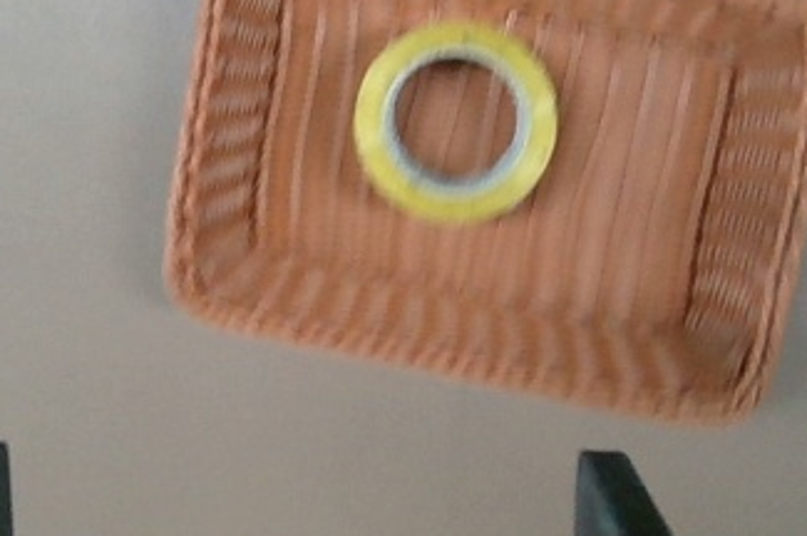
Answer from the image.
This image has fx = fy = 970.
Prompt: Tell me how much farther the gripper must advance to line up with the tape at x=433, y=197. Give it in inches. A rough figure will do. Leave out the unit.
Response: 15

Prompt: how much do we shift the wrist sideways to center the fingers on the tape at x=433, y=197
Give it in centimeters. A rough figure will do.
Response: right 5

